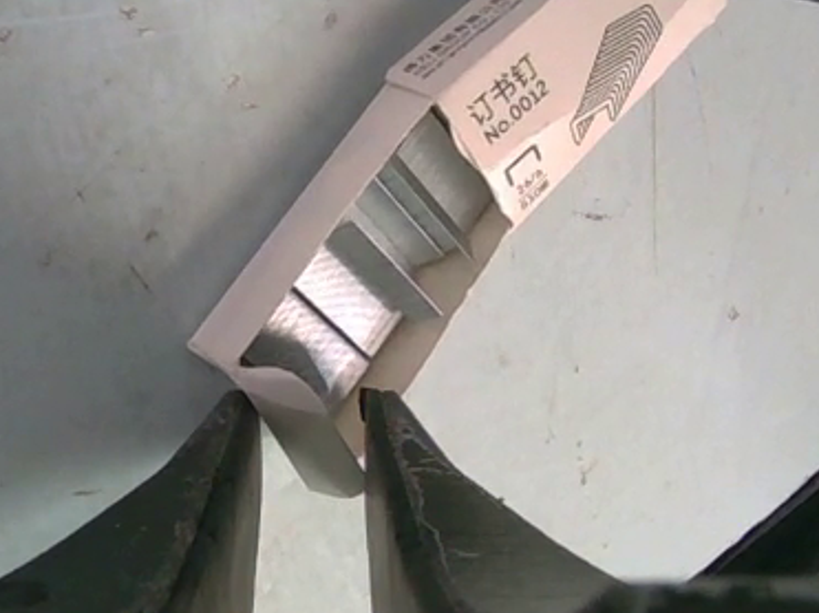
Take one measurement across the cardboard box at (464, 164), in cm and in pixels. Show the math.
Physical size ≈ 3.2 cm
Endpoints: (375, 98), (528, 213)
Size in pixels = √((528 - 375)² + (213 - 98)²) = 191 px
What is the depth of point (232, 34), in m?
0.136
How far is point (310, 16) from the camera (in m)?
0.143
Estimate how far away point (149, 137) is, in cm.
13.3
